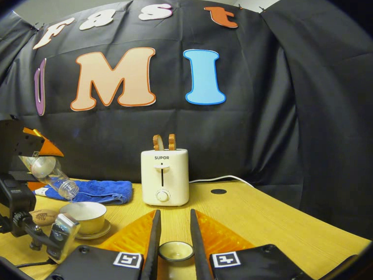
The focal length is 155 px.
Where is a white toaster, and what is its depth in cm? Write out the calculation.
Position in the image: (164, 177)
Edge pixels: (141, 178), (189, 177)
Span in the image = sqrt((189 - 141)^2 + (178 - 177)^2) = 48 px
Physical span ≈ 12.5 cm
Distance from the camera = focal length * physical span / span in the image = 155 * 12.5 / 48 = 40.4 cm
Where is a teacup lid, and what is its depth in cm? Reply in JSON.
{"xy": [175, 252], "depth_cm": 9.0}
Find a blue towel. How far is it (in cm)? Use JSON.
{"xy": [98, 191], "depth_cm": 41.2}
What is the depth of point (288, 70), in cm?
53.8
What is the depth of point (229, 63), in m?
0.593
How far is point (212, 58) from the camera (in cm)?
58.9
